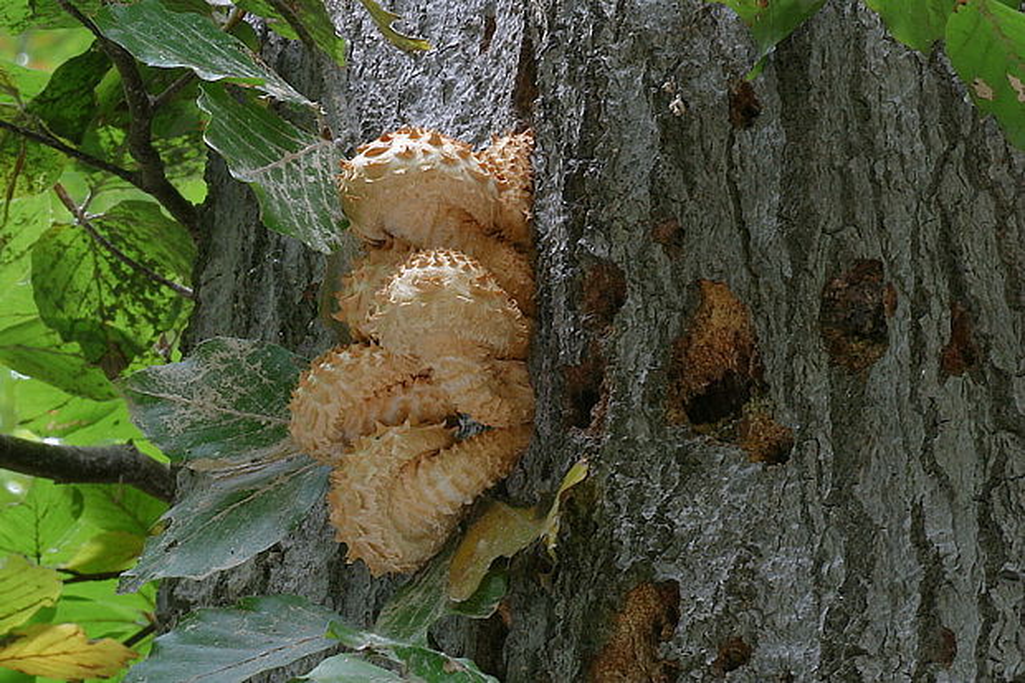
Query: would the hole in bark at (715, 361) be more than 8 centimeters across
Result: No.
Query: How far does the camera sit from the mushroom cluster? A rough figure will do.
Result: 62 centimeters.
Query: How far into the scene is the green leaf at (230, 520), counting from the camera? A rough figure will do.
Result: 68 centimeters.
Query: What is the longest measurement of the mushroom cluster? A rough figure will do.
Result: 17 centimeters.
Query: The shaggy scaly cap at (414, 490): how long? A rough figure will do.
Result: 9 centimeters.
